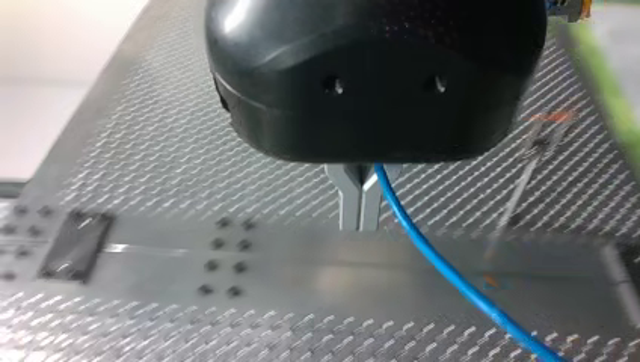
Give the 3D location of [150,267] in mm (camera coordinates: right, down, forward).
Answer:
(-190, 79, 499)

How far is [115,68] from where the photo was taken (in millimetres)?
752

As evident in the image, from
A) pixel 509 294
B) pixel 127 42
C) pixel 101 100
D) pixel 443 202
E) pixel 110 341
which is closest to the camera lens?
pixel 110 341

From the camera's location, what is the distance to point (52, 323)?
1.491 feet

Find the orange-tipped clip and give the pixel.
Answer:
(556, 118)

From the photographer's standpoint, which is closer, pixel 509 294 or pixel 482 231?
pixel 509 294

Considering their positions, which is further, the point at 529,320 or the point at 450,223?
the point at 450,223

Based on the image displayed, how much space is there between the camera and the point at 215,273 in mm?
495

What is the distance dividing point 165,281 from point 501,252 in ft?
1.218

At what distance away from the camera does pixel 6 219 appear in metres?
0.541

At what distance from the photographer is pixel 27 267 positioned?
0.497 m

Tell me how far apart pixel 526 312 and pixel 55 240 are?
0.515 meters

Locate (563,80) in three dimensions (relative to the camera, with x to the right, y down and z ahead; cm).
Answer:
(39.0, -18.7, 75.3)

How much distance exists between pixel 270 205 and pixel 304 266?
0.318 feet

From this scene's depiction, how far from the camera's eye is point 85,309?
46.5 cm

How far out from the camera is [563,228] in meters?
0.544

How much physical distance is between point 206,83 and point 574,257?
57.0 cm

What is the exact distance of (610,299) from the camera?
18.96 inches
